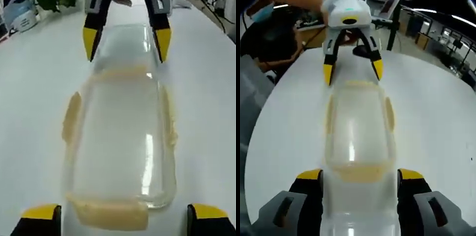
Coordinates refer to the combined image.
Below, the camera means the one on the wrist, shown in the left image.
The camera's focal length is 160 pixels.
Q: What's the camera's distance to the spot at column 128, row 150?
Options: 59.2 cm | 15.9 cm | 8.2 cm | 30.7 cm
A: 15.9 cm
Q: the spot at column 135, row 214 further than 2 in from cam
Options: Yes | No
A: Yes
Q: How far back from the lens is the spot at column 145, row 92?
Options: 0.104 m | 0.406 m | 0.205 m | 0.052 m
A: 0.205 m
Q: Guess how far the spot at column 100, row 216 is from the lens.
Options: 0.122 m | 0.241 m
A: 0.122 m
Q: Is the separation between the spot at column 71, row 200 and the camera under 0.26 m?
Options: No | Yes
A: Yes
